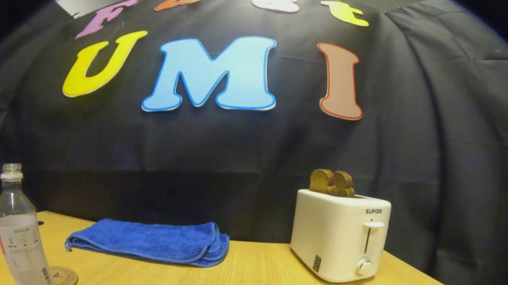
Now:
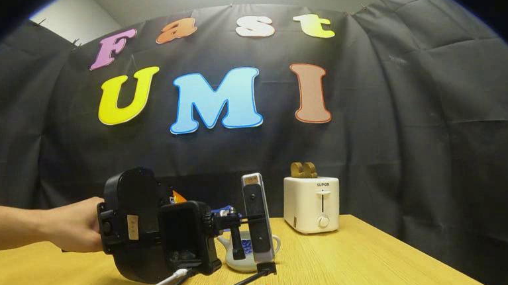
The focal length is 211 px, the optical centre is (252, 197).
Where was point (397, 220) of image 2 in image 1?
[429, 254]
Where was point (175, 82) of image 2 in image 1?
[163, 47]
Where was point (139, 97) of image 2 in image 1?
[113, 64]
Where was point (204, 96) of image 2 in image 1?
[197, 64]
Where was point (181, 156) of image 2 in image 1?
[152, 142]
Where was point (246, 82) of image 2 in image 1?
[257, 54]
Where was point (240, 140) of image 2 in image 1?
[239, 128]
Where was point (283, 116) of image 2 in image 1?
[301, 104]
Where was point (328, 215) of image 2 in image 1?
[371, 257]
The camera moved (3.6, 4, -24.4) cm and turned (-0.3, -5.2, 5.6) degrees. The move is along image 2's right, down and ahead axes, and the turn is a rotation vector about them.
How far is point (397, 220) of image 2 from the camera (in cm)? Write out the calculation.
Same point in image 1: (429, 254)
Lens distortion: too large to triangulate
Estimated depth ~ 63.3 cm
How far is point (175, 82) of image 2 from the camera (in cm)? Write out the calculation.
Same point in image 1: (163, 47)
Lens distortion: too large to triangulate
Estimated depth ~ 71.5 cm
